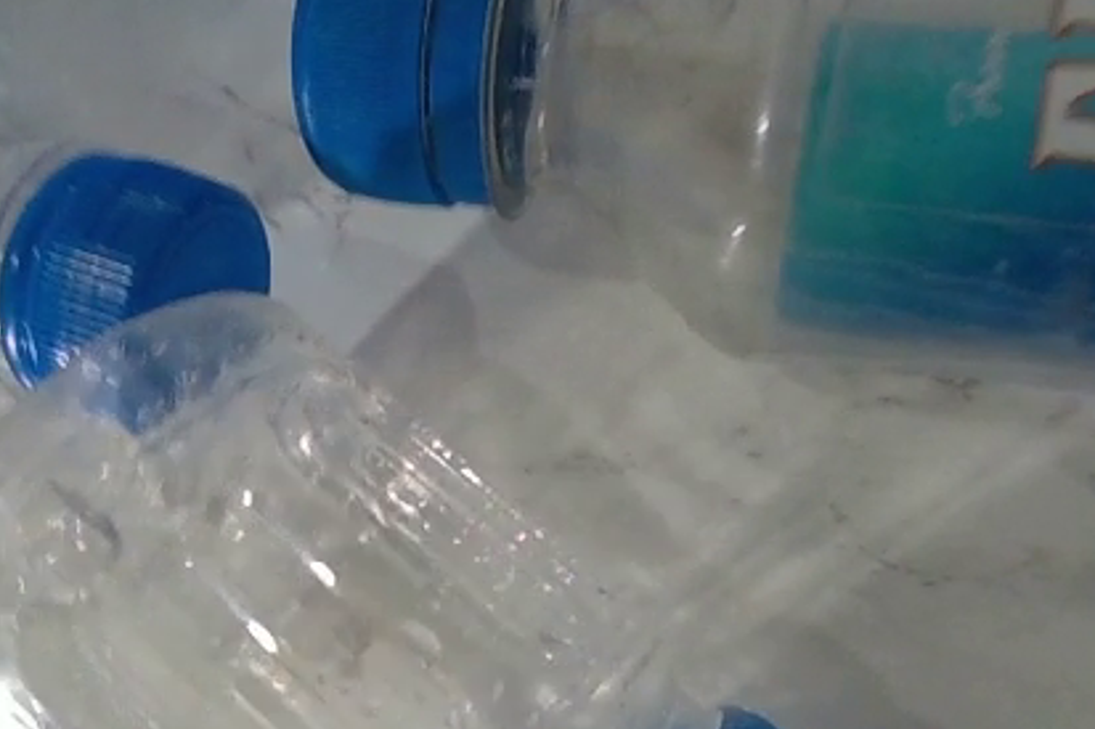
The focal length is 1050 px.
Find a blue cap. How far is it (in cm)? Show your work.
Position in the image: (115, 239)
Opposite edges: (83, 158), (142, 311)
Size in pixels = √((142 - 83)² + (311 - 158)²) = 164 px
Real size ≈ 1.9 cm
Distance from the camera = focal length × real size / size in pixels = 1050 × 1.9 / 164 = 12.2 cm
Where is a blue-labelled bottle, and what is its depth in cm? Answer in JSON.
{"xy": [963, 112], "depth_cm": 8.3}
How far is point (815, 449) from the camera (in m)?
0.136
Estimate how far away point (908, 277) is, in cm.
9.3
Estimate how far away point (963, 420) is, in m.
0.132
